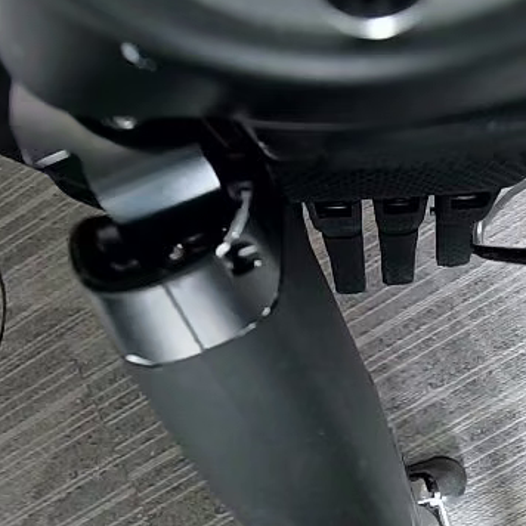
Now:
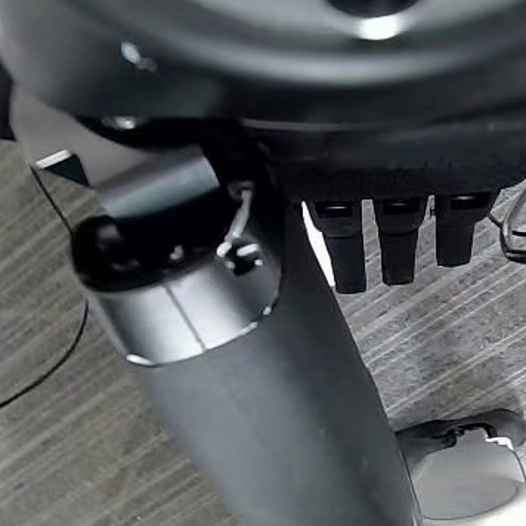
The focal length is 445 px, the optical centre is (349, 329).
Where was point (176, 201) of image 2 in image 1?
on the gripper
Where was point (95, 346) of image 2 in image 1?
[9, 377]
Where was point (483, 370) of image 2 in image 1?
[425, 416]
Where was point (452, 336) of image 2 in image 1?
[396, 380]
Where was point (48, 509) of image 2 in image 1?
out of view
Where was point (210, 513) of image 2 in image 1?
out of view
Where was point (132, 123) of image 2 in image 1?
on the gripper
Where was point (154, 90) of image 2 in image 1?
on the gripper
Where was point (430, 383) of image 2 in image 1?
hidden
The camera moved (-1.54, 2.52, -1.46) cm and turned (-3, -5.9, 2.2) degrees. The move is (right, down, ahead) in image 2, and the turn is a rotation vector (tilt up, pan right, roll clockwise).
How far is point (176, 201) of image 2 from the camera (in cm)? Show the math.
In image 1: it moves with the camera, so can't triangulate
Depth by eye: about 6.1 cm
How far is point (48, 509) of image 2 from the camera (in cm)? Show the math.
In image 1: out of view, so can't triangulate
Depth by eye: about 76.1 cm
